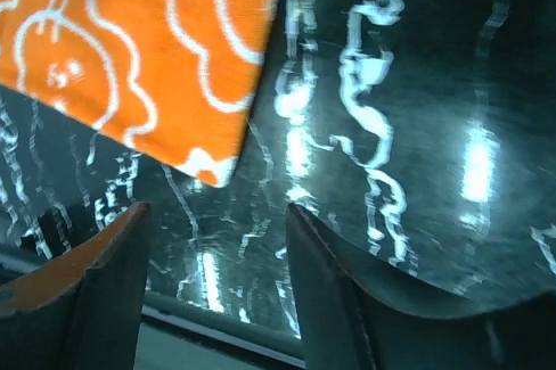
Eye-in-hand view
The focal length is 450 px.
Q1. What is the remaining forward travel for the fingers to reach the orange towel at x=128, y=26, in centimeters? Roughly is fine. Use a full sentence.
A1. The remaining forward travel before the fingers are even with the orange towel at x=128, y=26 is 16 cm.

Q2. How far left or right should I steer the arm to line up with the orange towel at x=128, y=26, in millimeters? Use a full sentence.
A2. The left/right gap between the gripper fingers and the orange towel at x=128, y=26 measures 55 mm left.

